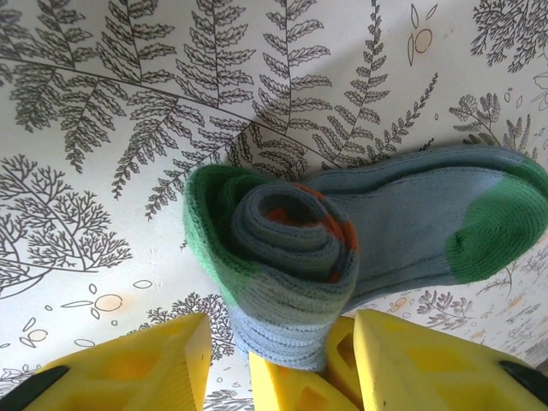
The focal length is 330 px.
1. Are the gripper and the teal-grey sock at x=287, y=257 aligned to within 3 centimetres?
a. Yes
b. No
a
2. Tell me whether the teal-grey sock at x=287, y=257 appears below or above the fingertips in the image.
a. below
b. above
b
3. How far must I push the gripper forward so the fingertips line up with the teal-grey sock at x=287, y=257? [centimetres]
1.2 centimetres
